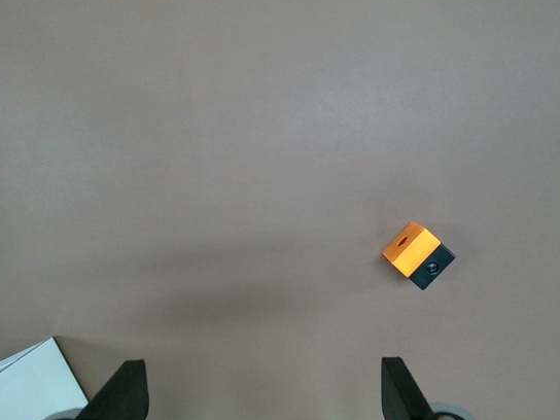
Query: Pixel (548, 102) is how far from the spot seen at (11, 383) (cm)? Answer in a sentence.
Result: A string stretched from the spot seen at (11, 383) to pixel (548, 102) would measure 91.3cm.
Query: I'm trying to tell which is farther from the camera, pixel (548, 102) or pixel (410, 408). Answer in a sentence.
Result: When pixel (548, 102) and pixel (410, 408) are compared by camera distance, the farther is pixel (548, 102).
Query: depth of the spot seen at (11, 383)
Answer in cm. Answer in a sentence.
Result: In this image, the depth of the spot seen at (11, 383) is roughly 57.5cm.
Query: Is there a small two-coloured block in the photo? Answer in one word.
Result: Yes
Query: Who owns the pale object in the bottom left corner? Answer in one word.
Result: Unknown
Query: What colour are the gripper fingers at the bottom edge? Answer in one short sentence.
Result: The gripper fingers are black.
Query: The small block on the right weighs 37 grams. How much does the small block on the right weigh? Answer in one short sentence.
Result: It weighs 37 grams.
